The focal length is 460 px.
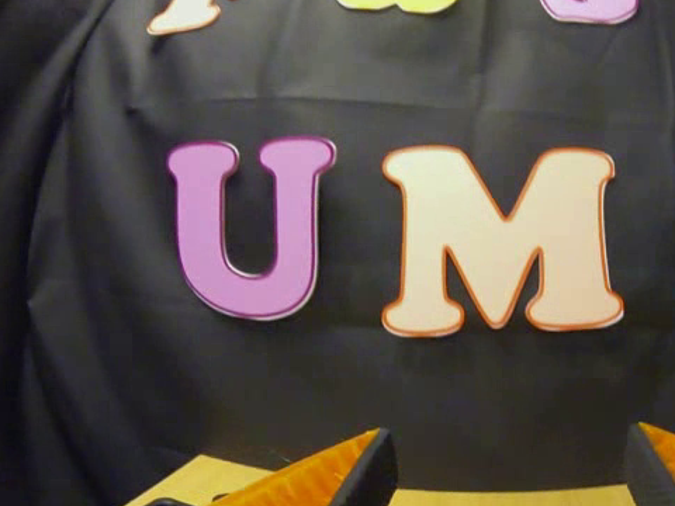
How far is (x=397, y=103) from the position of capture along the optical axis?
62.0 cm

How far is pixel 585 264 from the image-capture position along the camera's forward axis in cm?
55.2

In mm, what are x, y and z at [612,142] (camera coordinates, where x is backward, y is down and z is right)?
(-548, -189, 390)

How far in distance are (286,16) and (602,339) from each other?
2.548 ft

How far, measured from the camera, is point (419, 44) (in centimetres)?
61.5

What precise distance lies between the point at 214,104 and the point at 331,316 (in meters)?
0.423

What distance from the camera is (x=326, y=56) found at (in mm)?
647

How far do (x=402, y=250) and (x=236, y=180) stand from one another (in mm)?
284

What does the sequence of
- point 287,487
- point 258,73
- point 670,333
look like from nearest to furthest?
point 287,487
point 670,333
point 258,73

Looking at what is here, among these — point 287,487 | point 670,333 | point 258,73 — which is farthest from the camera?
point 258,73

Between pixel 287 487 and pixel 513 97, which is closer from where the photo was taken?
pixel 287 487

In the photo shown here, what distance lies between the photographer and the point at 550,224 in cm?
56.2

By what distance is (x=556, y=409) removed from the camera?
1.882 ft

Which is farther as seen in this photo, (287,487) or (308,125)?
(308,125)

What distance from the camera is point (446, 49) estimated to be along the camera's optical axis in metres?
0.606

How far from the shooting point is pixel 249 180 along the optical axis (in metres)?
0.673

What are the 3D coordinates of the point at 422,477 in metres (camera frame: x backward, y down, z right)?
(-0.628, 0.402, 0.102)

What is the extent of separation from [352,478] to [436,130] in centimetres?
58.3

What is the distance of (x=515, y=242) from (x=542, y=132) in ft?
0.618

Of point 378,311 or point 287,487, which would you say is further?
point 378,311

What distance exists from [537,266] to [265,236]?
15.68 inches

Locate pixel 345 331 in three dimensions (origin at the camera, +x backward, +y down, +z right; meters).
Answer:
(-0.636, 0.124, 0.007)

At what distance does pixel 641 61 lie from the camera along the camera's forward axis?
535mm
